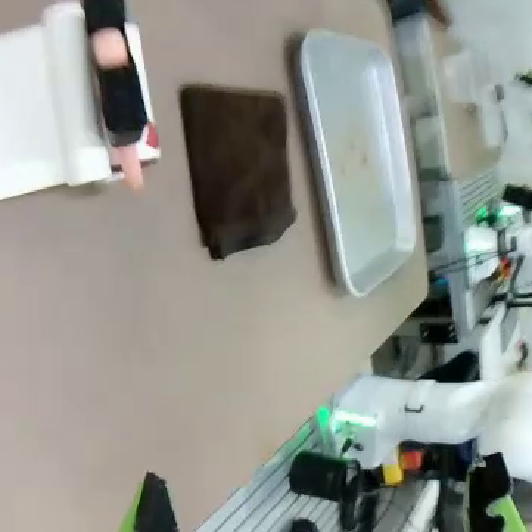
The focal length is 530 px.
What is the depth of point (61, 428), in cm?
36.3
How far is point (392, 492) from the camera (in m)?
1.211
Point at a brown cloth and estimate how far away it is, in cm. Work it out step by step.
Location: (236, 128)
Edge pixels: (231, 91), (251, 246)
Span in pixels = sqrt((251 - 231)^2 + (246 - 91)^2) = 156 px
Actual span ≈ 16.1 cm
Distance = focal length * actual span / span in pixels = 530 * 16.1 / 156 = 54.7 cm
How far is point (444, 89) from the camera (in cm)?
201.6
